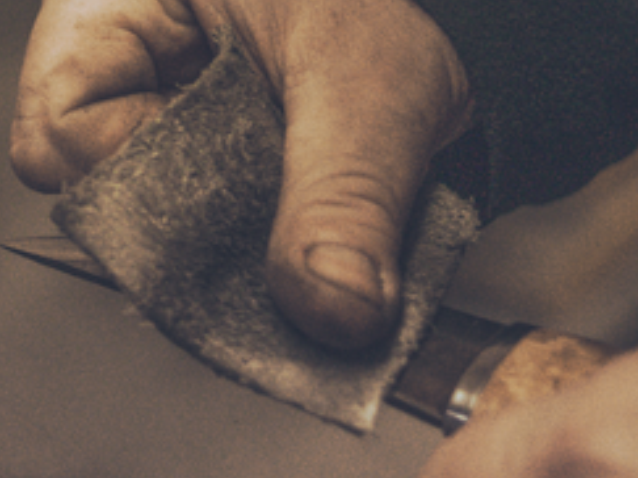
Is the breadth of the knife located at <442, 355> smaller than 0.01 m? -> No.
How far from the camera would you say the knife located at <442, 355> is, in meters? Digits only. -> 0.365
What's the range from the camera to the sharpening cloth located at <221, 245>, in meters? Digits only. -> 0.360
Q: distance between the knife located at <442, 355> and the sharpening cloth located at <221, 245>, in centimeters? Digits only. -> 5.0
